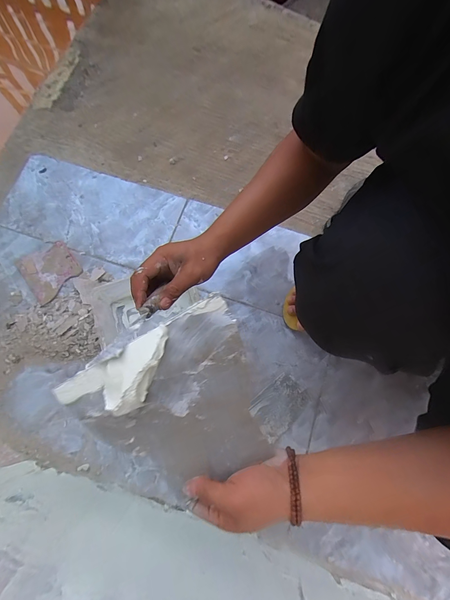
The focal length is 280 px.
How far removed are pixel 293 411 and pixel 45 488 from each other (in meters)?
0.438

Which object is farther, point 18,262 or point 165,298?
point 18,262

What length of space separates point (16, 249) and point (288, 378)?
65.2 cm

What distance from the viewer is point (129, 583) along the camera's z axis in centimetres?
33.0

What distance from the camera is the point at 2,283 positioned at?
0.615m

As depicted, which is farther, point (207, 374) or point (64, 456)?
point (64, 456)

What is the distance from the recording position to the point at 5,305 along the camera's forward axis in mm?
602

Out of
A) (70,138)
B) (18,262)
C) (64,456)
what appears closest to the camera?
(64,456)

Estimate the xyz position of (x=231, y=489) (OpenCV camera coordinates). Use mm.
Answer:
(6, 189, 284)

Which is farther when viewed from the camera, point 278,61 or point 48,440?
point 278,61

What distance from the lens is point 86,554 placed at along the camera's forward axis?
0.348 m

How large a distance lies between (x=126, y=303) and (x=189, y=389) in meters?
0.357

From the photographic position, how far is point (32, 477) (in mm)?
465

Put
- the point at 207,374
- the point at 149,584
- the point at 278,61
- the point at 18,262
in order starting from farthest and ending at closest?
the point at 278,61 > the point at 18,262 > the point at 149,584 > the point at 207,374

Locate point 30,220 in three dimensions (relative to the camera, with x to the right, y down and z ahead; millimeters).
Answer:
(-446, -182, 649)

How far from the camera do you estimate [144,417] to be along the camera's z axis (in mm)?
297

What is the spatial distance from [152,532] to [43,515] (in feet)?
0.510

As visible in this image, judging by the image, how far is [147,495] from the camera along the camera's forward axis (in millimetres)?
519

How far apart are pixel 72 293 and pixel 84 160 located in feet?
1.163

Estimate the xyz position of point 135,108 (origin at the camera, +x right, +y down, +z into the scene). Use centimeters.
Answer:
(-24.0, -51.4, 76.4)

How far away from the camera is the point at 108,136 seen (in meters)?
0.725

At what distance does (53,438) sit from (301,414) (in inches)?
18.74

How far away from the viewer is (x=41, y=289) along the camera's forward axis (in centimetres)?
60.8
